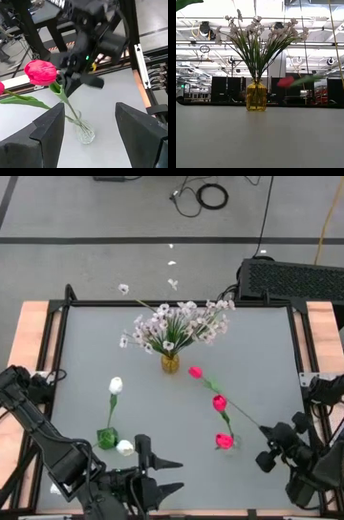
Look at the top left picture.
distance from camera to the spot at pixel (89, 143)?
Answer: Depth: 16.9 in.
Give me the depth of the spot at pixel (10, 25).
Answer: I'd estimate 47.2 in.
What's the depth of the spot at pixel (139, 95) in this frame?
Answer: 19.6 in or so.
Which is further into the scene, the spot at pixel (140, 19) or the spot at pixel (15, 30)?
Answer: The spot at pixel (140, 19) sits farther back.
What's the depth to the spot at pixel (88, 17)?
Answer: 13.1 in.
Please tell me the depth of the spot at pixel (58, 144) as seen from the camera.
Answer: Its depth is about 3.4 in.
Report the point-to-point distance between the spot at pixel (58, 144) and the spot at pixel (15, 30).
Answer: About 52.5 in, straight-line.
